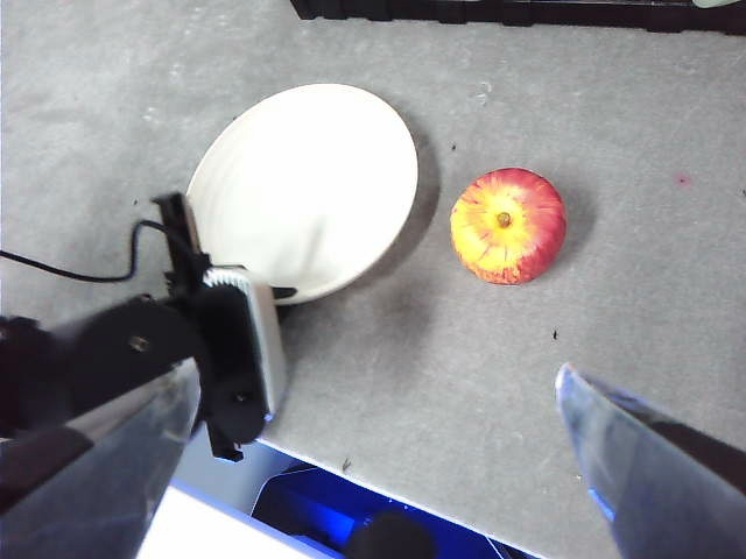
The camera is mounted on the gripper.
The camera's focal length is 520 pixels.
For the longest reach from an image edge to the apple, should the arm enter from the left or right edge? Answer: left
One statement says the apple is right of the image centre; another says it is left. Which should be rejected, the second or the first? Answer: the second
